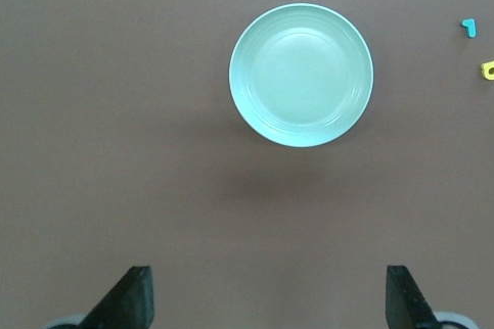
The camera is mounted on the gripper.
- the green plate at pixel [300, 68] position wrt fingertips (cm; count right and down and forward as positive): (+1.6, -10.6, +40.9)
